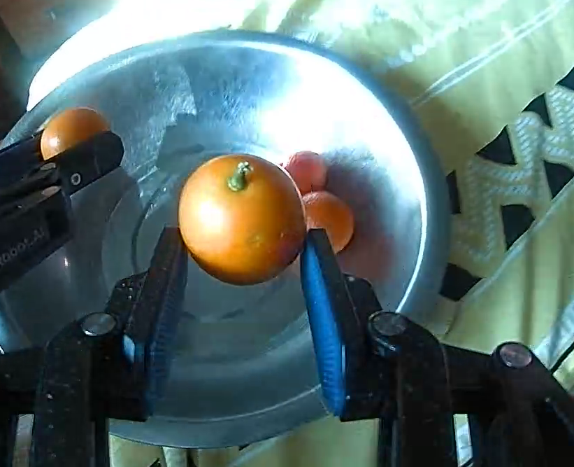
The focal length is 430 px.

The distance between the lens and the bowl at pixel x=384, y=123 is 26.5 cm.
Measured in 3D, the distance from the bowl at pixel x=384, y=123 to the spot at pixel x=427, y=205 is 6.6 cm.
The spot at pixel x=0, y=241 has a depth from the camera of 11.5 cm.
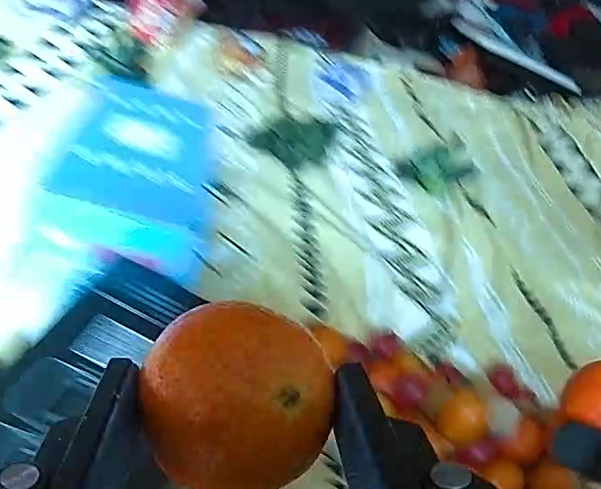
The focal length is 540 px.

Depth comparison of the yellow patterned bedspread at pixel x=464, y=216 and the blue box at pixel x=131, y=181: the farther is the yellow patterned bedspread.
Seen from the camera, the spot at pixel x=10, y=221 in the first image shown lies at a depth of 12.0 cm.
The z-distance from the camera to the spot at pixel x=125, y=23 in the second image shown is 95.8 cm.
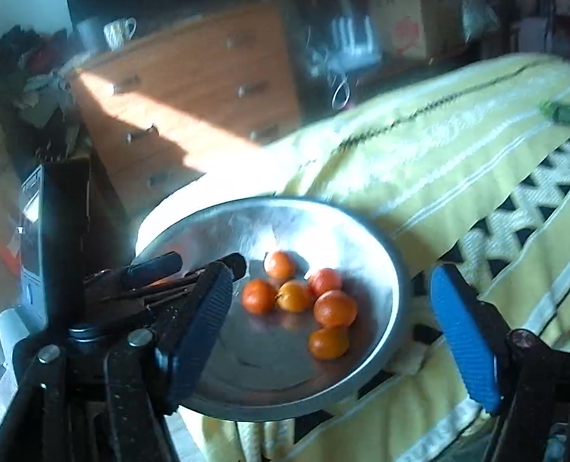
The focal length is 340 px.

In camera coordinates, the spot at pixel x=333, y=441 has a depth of 24.9 cm.
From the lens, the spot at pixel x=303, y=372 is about 31.8 cm away.
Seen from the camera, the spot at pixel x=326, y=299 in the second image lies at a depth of 47.2 cm.
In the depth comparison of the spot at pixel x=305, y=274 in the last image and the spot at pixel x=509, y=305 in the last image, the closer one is the spot at pixel x=509, y=305 in the last image.
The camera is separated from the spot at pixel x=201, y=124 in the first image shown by 32.8 cm.
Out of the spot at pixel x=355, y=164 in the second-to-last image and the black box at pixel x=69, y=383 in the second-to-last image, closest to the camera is the black box at pixel x=69, y=383 in the second-to-last image.
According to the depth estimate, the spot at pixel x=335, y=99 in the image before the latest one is 102.4 cm from the camera.
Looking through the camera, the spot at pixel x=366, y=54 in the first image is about 37.8 cm away.
